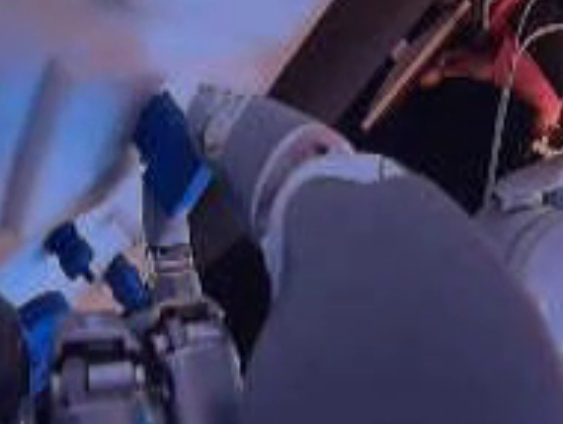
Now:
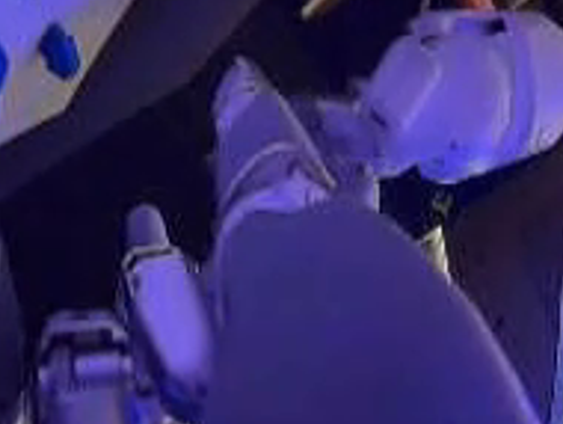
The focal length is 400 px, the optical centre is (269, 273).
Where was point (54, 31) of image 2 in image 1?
[116, 262]
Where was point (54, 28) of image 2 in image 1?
[115, 260]
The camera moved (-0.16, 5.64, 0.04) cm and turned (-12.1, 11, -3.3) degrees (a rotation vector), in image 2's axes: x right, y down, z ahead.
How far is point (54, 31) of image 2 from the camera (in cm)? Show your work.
In image 1: (116, 262)
Lens distortion: too large to triangulate
Estimated depth ~ 19.4 cm
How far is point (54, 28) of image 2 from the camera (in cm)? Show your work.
In image 1: (115, 260)
Lens distortion: too large to triangulate
Estimated depth ~ 19.4 cm
